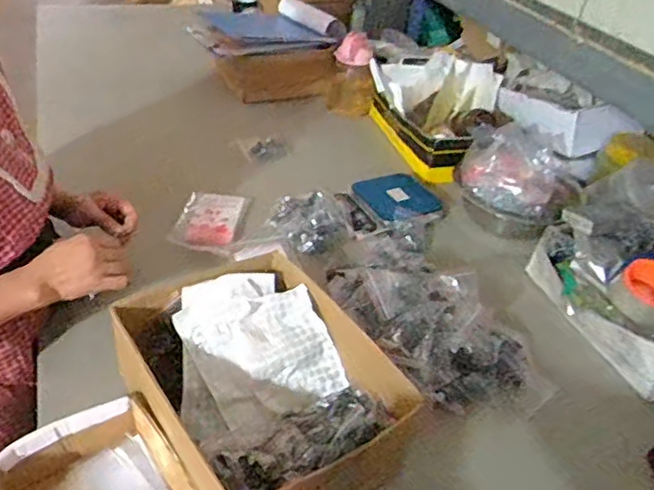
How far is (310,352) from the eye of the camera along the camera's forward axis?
0.80 m

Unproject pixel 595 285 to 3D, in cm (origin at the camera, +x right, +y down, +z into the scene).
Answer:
(41.1, 6.2, 94.4)

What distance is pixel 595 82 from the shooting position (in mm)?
1328

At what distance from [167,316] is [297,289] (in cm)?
17.6

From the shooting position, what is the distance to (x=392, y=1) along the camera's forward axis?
1.95m

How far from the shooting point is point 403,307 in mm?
854

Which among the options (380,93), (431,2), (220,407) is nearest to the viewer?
(220,407)

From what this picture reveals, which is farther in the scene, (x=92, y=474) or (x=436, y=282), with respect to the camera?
(x=436, y=282)

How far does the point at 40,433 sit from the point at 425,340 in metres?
0.50

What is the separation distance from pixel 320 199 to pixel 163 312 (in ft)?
1.41

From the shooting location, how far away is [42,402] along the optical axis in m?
0.77

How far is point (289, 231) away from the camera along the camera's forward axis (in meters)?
1.10

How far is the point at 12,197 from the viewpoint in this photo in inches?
29.09

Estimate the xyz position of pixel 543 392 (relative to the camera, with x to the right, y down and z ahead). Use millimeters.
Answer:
(319, 219, 908)

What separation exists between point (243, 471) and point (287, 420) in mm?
113

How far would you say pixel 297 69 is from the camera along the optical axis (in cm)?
152.5

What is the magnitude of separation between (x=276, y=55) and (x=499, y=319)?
951 millimetres

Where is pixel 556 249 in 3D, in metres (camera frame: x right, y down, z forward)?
(0.379, 0.008, 1.015)

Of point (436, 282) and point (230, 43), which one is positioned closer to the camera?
point (436, 282)

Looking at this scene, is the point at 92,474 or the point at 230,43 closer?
the point at 92,474

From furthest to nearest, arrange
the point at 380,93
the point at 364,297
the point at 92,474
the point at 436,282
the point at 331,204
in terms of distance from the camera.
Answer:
the point at 380,93 → the point at 331,204 → the point at 436,282 → the point at 364,297 → the point at 92,474

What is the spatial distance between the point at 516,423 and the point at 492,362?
9.2cm

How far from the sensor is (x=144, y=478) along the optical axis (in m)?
0.68
